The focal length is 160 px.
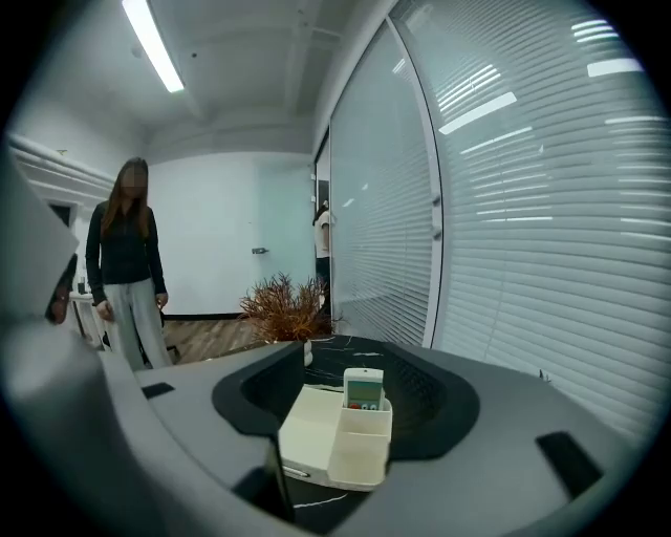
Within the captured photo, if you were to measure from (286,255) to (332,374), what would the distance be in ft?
6.865

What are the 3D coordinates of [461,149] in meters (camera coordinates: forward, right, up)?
(0.282, 0.306, 0.296)

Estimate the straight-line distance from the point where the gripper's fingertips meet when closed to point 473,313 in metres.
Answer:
0.386

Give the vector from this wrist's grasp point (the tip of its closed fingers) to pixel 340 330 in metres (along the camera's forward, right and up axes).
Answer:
(1.223, 0.010, -0.504)

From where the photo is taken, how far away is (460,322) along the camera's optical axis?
0.336m

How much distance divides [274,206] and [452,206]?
2.284 meters

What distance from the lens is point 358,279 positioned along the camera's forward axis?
0.929m

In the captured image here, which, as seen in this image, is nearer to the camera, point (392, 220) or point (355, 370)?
point (355, 370)

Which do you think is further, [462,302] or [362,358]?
[362,358]

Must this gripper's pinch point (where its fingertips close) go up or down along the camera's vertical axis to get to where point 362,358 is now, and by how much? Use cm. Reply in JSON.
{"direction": "down", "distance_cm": 22.7}

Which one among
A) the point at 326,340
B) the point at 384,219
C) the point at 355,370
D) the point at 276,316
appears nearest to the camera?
the point at 355,370

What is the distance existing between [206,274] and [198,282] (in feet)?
0.616

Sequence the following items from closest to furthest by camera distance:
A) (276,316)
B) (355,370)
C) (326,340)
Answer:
(355,370), (276,316), (326,340)

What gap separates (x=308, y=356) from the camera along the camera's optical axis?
40.4 cm

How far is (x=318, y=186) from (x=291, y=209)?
1.803 feet

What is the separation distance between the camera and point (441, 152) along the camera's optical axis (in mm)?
337

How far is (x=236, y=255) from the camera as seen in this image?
204.3 cm

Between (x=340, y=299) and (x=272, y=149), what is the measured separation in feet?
7.928

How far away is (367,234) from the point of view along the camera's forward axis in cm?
79.5

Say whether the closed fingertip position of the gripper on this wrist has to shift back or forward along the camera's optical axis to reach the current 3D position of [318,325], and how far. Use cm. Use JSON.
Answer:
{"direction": "forward", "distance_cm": 25.6}

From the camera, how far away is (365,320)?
2.815 feet

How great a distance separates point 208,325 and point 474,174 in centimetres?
298.3

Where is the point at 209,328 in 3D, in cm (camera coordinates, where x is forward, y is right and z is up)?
(179.9, -186.8, -87.9)

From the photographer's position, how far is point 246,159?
189.3 cm

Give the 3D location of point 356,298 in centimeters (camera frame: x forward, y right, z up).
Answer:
(96.2, 10.6, -19.2)

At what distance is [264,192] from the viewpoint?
80.54 inches

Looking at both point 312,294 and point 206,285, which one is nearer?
point 312,294
